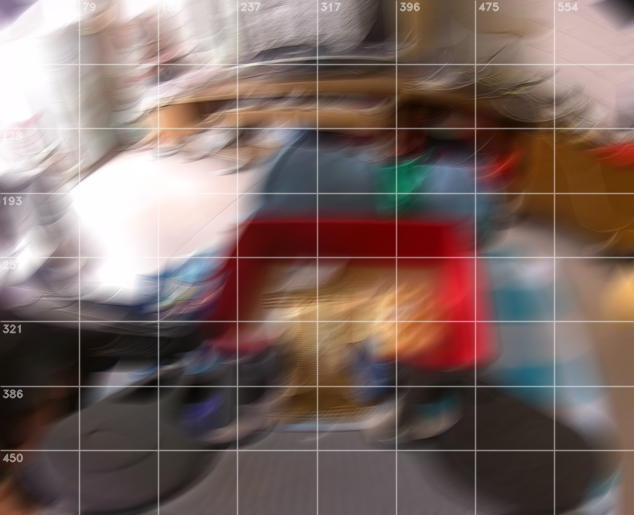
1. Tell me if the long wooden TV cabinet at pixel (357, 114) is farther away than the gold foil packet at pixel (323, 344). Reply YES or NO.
YES
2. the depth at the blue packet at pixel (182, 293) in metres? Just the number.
0.219
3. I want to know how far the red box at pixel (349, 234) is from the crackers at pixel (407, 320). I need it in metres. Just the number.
0.139
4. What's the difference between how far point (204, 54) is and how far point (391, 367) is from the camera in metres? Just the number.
1.099
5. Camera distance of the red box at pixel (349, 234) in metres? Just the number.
0.369
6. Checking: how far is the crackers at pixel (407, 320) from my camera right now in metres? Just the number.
0.282
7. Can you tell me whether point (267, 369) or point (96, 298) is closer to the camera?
point (267, 369)
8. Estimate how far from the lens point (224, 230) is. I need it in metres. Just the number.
0.950
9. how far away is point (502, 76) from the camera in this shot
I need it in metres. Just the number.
0.643
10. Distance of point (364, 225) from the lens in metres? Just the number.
0.356
